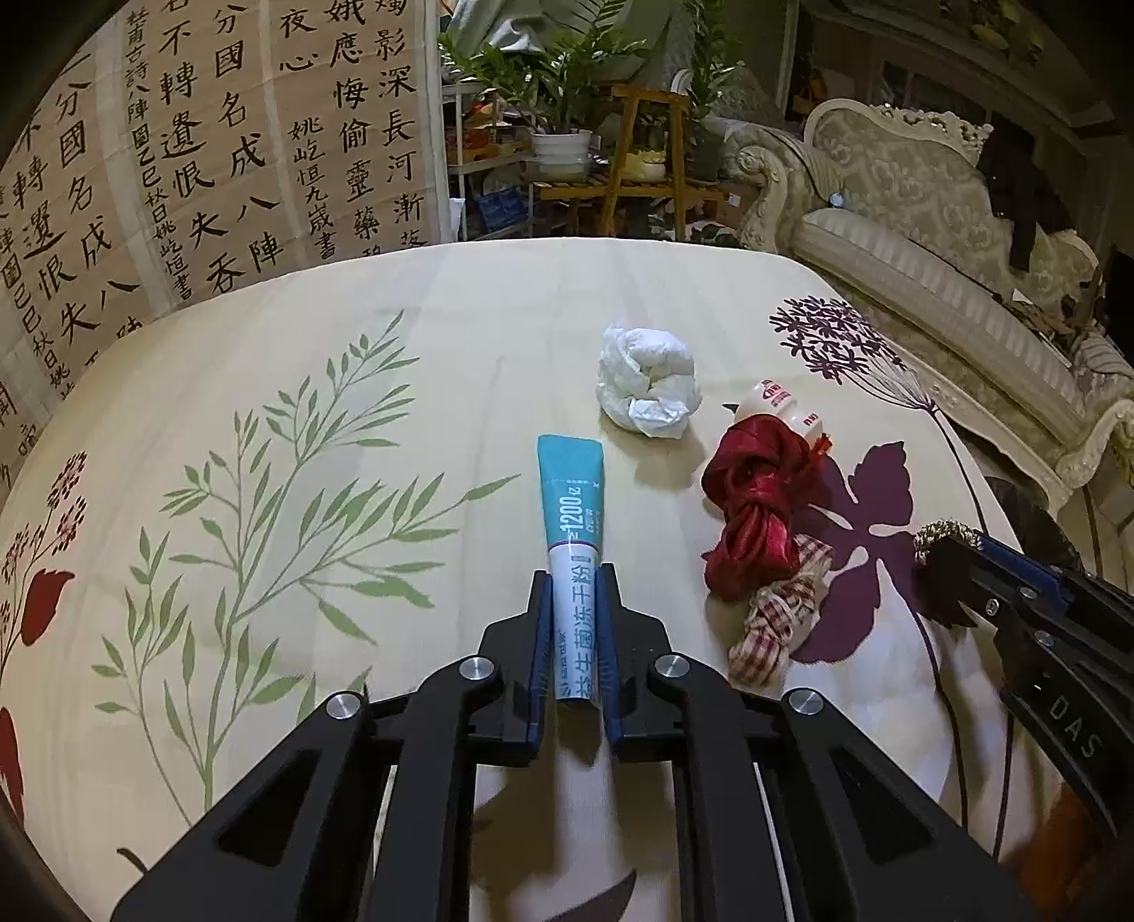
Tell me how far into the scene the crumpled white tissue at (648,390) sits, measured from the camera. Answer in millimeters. Around 157 millimeters
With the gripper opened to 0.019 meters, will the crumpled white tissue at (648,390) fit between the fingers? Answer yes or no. No
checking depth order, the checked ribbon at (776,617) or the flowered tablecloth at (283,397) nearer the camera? The checked ribbon
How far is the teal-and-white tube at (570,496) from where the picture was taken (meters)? Around 0.136 meters
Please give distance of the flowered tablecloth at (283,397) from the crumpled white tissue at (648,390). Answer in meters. Around 0.180 meters
